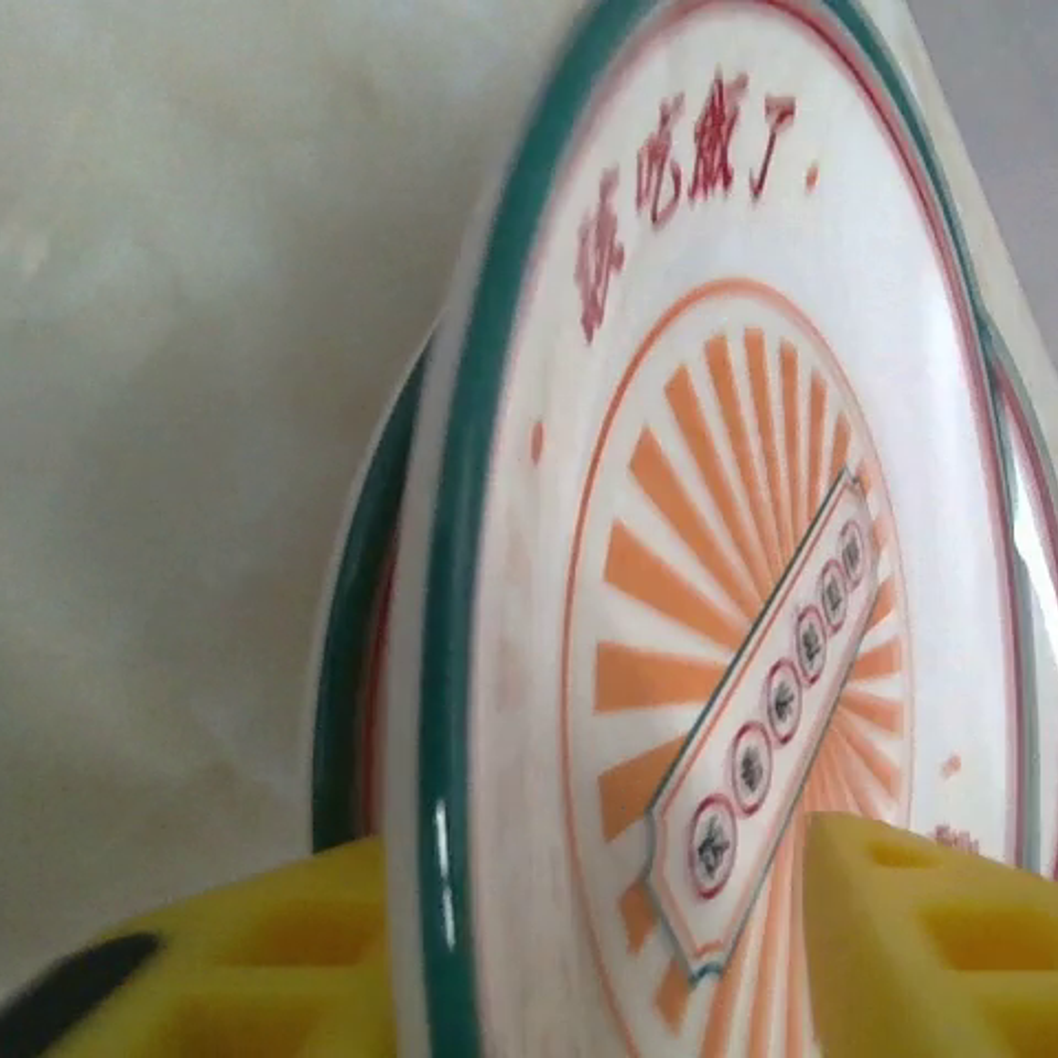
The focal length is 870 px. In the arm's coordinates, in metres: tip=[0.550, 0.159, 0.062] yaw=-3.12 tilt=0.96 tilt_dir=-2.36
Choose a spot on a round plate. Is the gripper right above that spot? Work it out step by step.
Round plate: pixel (355, 781)
Going straight down, the gripper lands at: (434, 805)
Offset right in the image: about -0.031 m
Offset up in the image: about 0.010 m
Image right, in the arm's axes = (cos(yaw), sin(yaw)) = (cos(-3.12), sin(-3.12)) = (-1.000, -0.022)
Image up, in the arm's axes = (-sin(yaw), cos(yaw)) = (0.022, -1.000)
Move = offset right * image right + offset up * image up = -0.031 * (-1.000, -0.022) + 0.010 * (0.022, -1.000) = (0.031, -0.009) m
New position = tip + move = (0.550, 0.159) + (0.031, -0.009) = (0.581, 0.150) m
Distance to move = sqrt(0.031^2 + (-0.009)^2) = 0.032 m
Lined up (within 0.02 m)? 0.032 >= 0.02, so no
